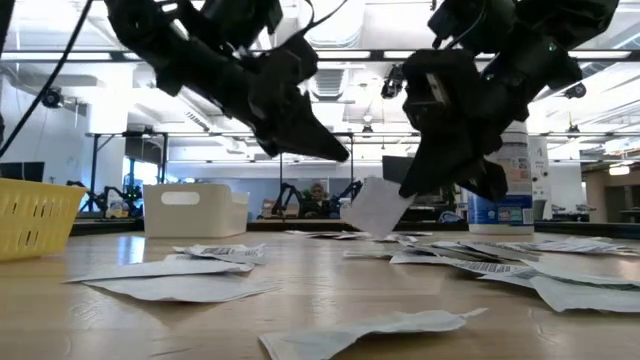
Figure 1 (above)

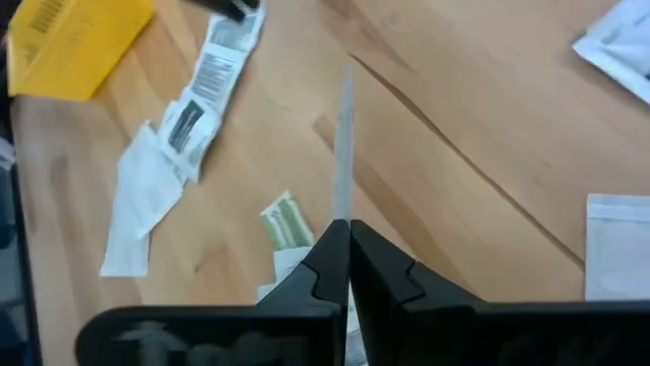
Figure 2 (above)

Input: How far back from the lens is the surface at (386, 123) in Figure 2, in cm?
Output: Roughly 16.6cm
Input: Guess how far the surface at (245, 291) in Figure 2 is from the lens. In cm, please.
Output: Roughly 19.0cm
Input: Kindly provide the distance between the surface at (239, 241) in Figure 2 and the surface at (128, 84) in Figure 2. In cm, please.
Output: Roughly 20.9cm
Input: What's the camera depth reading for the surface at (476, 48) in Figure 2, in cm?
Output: Roughly 15.1cm
